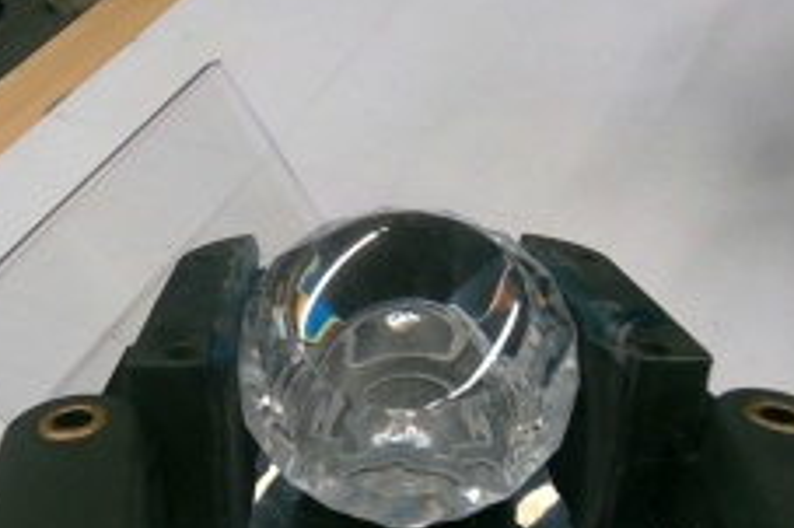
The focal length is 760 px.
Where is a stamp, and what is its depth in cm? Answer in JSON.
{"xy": [403, 372], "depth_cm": 9.4}
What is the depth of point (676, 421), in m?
0.084
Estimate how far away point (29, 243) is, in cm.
21.8
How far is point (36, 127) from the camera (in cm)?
42.9
